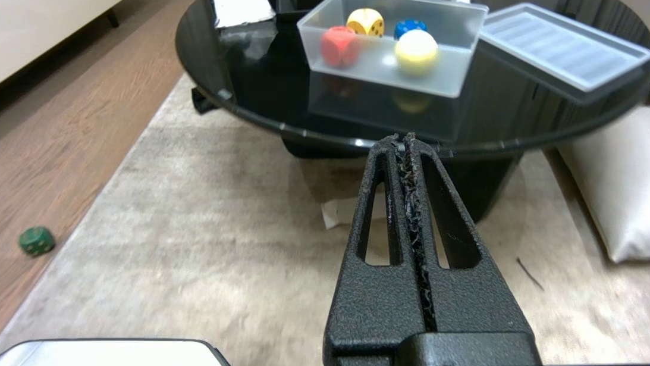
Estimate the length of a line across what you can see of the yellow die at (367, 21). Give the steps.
True span ≈ 6.1 cm
Edge pixels: (347, 18), (384, 24)
Span in the image = √((384 - 347)² + (24 - 18)²) = 37 px
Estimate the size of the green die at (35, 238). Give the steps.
True span ≈ 6.2 cm
Edge pixels: (32, 227), (41, 254)
Span in the image = √((41 - 32)² + (254 - 227)²) = 28 px
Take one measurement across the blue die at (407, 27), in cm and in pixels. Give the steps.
True span ≈ 4.8 cm
Edge pixels: (394, 31), (424, 23)
Span in the image = √((424 - 394)² + (31 - 23)²) = 31 px
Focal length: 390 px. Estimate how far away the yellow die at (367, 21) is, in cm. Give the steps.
Distance from the camera = focal length × true span / span in the image = 390 × 6.1 / 37 = 64.3 cm
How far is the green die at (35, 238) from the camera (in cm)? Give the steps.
Distance from the camera = focal length × true span / span in the image = 390 × 6.2 / 28 = 86.4 cm
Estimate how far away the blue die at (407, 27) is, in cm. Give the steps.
Distance from the camera = focal length × true span / span in the image = 390 × 4.8 / 31 = 60.4 cm
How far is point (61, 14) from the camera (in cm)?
137.9
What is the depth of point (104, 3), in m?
1.58
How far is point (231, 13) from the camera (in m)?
0.70
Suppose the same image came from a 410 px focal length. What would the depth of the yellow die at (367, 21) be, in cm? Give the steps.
Distance from the camera = focal length × true span / span in the image = 410 × 6.1 / 37 = 67.6 cm
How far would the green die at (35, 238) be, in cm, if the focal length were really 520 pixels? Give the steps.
Distance from the camera = focal length × true span / span in the image = 520 × 6.2 / 28 = 115.1 cm
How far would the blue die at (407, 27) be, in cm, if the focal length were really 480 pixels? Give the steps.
Distance from the camera = focal length × true span / span in the image = 480 × 4.8 / 31 = 74.3 cm
